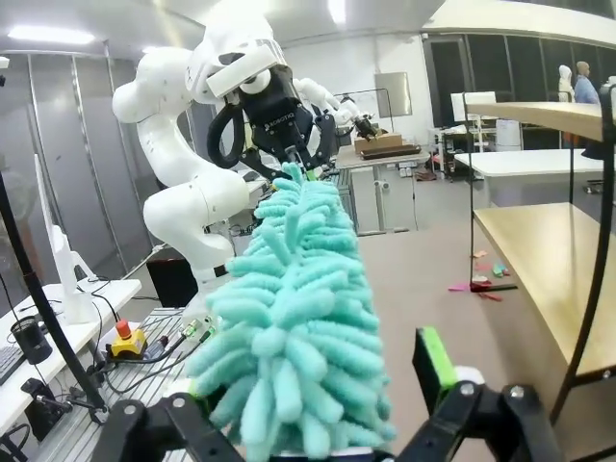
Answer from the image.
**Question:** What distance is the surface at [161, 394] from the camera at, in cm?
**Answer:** That's 67.1 centimeters.

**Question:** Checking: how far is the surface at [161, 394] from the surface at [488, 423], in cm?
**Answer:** Looks like 75.6 centimeters.

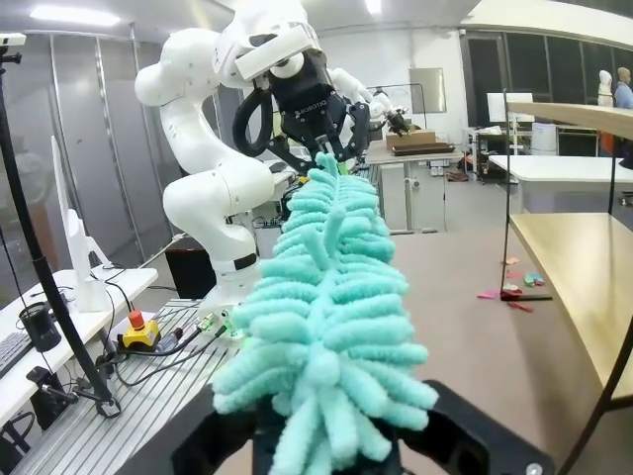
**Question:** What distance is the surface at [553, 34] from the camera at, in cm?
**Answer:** That's 506.6 centimeters.

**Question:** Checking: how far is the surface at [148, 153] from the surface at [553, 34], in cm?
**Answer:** Looks like 749.0 centimeters.

